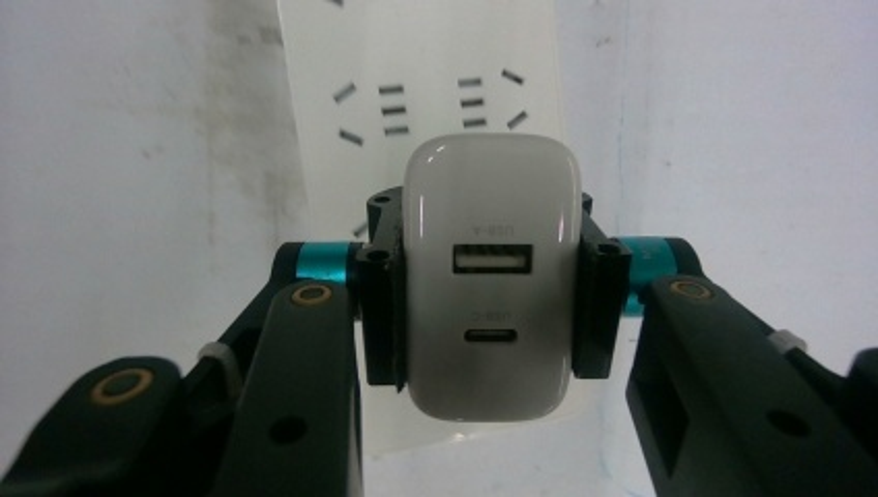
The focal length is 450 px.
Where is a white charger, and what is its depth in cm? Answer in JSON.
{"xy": [491, 193], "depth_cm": 7.7}
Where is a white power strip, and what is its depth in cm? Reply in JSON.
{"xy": [413, 71], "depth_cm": 14.1}
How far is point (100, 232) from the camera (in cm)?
15.9
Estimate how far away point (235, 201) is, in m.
0.165
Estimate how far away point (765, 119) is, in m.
0.193
